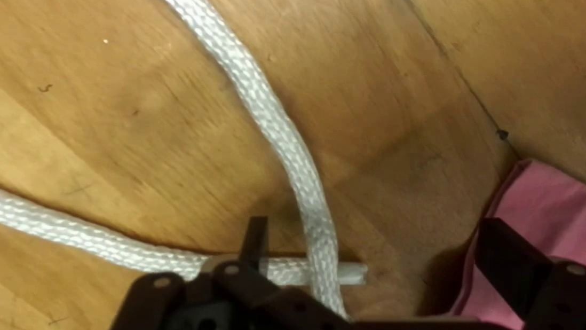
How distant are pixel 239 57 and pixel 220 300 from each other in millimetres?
93

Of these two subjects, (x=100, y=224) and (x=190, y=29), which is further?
(x=100, y=224)

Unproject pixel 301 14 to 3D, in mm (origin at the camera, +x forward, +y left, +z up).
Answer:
(164, -4, 62)

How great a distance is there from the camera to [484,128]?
0.595ft

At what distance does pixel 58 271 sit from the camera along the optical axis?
0.626 feet

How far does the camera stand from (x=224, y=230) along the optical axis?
0.619 feet

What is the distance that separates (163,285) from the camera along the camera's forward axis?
0.104 meters

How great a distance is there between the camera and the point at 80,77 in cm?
16.7

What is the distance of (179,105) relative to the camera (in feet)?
0.564

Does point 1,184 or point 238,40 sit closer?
point 238,40

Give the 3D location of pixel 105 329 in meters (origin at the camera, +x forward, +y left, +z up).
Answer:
(0.201, 0.096, -0.085)

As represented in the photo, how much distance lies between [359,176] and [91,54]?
127 millimetres

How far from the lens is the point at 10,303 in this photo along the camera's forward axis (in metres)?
0.194

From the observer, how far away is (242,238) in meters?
0.190

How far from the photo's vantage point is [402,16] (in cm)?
16.7

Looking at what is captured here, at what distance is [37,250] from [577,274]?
0.712ft

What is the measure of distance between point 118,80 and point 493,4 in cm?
16.2

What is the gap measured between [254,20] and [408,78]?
7.1 cm

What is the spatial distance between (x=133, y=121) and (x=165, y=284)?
9.2cm

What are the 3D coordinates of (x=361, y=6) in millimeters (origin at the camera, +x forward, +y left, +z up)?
(165, -29, 66)

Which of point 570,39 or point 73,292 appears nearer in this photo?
point 570,39
